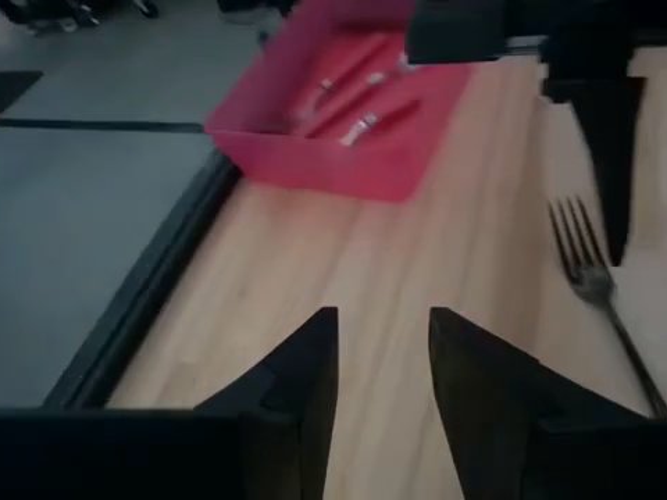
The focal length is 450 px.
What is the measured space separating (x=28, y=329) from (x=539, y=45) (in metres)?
1.916

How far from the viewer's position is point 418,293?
305mm

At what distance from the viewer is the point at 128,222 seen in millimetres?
1829

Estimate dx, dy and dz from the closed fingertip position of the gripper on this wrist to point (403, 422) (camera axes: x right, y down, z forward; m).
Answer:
(0.026, 0.081, 0.150)

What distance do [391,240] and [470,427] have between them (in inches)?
10.33

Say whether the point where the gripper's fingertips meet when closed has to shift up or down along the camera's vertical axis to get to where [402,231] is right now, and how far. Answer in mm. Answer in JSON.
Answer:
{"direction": "up", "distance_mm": 34}

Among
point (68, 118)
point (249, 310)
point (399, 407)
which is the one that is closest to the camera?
point (399, 407)

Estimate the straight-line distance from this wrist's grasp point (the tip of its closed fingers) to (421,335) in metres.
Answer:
0.186

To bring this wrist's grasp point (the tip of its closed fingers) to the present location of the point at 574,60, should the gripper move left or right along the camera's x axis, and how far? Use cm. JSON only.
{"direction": "right", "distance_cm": 6.2}

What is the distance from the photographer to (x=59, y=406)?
0.317m

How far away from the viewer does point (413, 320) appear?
0.295 meters

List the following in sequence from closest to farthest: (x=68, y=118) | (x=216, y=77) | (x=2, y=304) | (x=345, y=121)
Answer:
(x=345, y=121) < (x=2, y=304) < (x=216, y=77) < (x=68, y=118)

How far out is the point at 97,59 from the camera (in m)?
2.896

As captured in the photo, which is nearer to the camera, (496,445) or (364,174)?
(496,445)

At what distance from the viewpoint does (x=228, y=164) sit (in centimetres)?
42.5

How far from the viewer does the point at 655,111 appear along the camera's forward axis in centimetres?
33.6

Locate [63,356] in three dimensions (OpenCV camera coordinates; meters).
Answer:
(-0.895, 0.353, 1.514)

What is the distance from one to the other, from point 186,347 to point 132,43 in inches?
122.29

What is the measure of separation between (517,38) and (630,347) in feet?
0.623

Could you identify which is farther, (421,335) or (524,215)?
(524,215)

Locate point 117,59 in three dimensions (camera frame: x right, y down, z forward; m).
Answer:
(-1.321, -1.170, 2.801)

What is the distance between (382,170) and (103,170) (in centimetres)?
211.4

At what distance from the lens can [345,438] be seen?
0.264 m

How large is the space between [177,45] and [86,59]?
72.1 centimetres

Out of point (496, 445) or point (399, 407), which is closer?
point (496, 445)

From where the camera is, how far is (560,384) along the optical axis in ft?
0.223

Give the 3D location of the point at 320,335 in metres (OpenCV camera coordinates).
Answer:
(-0.002, 0.016, 0.086)
